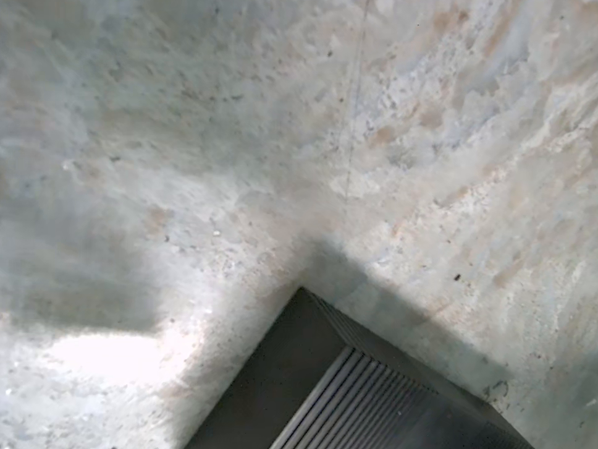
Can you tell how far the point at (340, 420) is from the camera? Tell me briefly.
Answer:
Maybe 11.4 cm.
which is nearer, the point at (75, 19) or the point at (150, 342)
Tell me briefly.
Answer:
The point at (75, 19), by the look of it.
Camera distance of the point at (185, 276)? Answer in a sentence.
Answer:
The depth is 11.0 cm.
